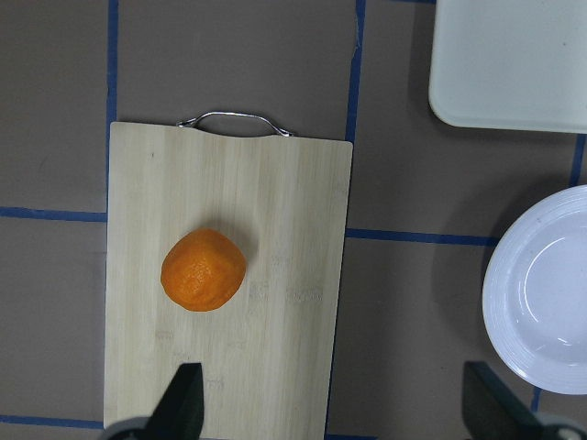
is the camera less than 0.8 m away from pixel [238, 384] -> yes
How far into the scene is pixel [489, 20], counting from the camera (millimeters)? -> Looking through the camera, pixel [489, 20] is about 423 mm away.
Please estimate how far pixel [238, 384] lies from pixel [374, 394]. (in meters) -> The real-world distance between pixel [238, 384] and pixel [374, 394] is approximately 0.153 m.
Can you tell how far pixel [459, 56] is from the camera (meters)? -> From the lens, pixel [459, 56] is about 0.427 m away.
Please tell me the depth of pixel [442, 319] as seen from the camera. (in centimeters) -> Along the camera's viewing axis, pixel [442, 319] is 46.9 cm out.
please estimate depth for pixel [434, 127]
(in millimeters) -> In camera coordinates, pixel [434, 127] has a depth of 439 mm.
